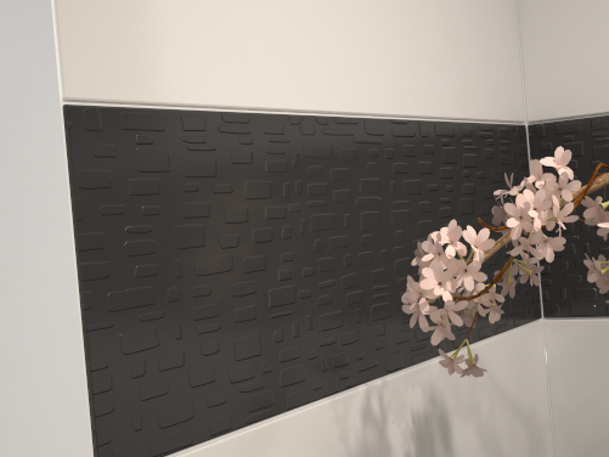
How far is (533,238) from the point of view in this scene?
3.37ft

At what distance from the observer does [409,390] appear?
46.9 inches

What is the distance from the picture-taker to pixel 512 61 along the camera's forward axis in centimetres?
150

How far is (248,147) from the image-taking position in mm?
971

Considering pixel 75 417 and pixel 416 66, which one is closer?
pixel 75 417

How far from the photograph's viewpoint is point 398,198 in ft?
3.93

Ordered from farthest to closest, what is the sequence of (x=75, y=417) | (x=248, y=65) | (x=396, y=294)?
(x=396, y=294) → (x=248, y=65) → (x=75, y=417)

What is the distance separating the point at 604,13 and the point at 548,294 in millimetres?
398

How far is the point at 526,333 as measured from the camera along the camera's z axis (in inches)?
58.4

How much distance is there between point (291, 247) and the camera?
1.02 metres

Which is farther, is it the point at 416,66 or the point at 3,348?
the point at 416,66

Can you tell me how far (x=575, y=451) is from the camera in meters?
1.53

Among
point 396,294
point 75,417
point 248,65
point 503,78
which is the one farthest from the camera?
point 503,78

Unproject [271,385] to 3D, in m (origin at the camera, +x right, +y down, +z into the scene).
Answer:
(-0.03, 0.14, 0.98)

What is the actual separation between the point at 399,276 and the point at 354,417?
0.58 ft

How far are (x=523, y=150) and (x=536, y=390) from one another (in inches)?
13.3

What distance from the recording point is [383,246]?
1.16m

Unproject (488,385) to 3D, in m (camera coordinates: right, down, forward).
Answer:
(0.23, 0.20, 1.37)

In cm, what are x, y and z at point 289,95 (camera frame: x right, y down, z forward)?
(-1, -13, 103)

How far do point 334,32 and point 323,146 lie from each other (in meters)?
0.12

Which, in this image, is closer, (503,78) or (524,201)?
(524,201)

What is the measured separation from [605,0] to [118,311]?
92cm

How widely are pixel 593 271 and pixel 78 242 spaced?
0.51 m
